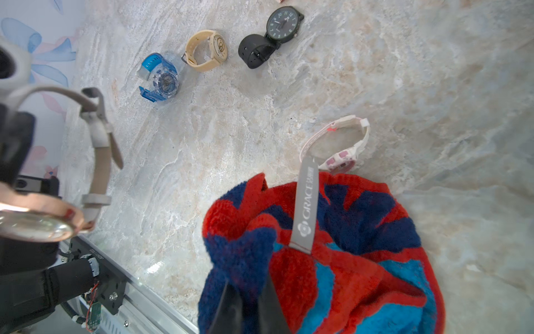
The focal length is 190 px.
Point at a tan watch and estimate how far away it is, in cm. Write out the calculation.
Location: (217, 44)
Opposite edges: (186, 63), (223, 38)
Size in pixels = √((223 - 186)² + (63 - 38)²) = 45 px
Real size ≈ 6.5 cm
Distance = focal length × real size / size in pixels = 190 × 6.5 / 45 = 27.4 cm
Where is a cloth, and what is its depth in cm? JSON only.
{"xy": [347, 292], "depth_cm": 10.4}
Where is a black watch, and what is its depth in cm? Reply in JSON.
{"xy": [258, 46], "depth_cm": 21.7}
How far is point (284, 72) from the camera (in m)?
0.23
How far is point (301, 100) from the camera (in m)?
0.22
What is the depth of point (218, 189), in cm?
26.7
